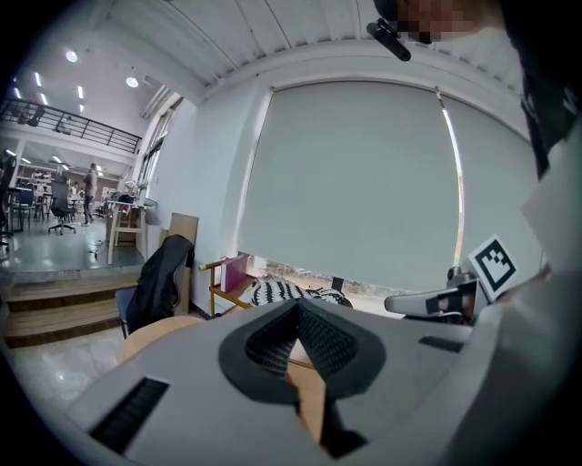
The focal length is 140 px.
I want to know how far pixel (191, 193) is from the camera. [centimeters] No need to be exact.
about 124 centimeters
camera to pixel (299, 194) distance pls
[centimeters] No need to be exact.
about 101 centimeters
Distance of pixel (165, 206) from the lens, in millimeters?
about 1496 millimeters
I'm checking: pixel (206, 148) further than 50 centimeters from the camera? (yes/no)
yes
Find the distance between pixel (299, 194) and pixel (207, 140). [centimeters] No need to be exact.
about 123 centimeters
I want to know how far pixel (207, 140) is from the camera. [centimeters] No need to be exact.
about 120 centimeters
